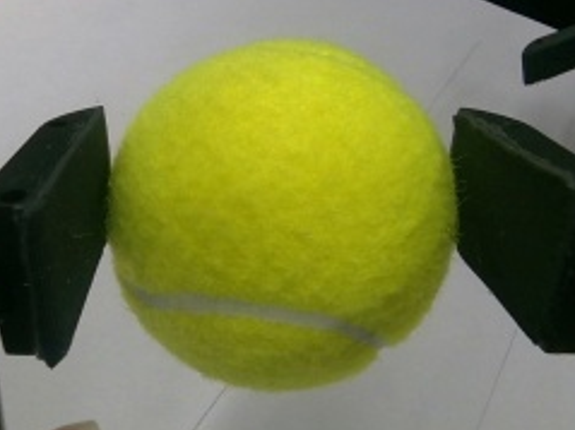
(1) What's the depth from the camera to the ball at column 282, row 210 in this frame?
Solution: 0.068 m
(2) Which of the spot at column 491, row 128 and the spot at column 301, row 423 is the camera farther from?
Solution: The spot at column 301, row 423
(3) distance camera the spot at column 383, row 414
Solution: 0.220 m
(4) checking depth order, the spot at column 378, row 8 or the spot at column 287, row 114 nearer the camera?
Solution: The spot at column 287, row 114
